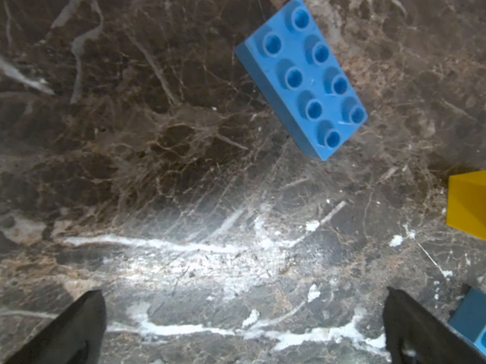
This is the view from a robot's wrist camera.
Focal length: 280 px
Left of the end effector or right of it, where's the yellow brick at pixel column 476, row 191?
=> right
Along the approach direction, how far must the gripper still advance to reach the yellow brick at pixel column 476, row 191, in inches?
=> 3.0
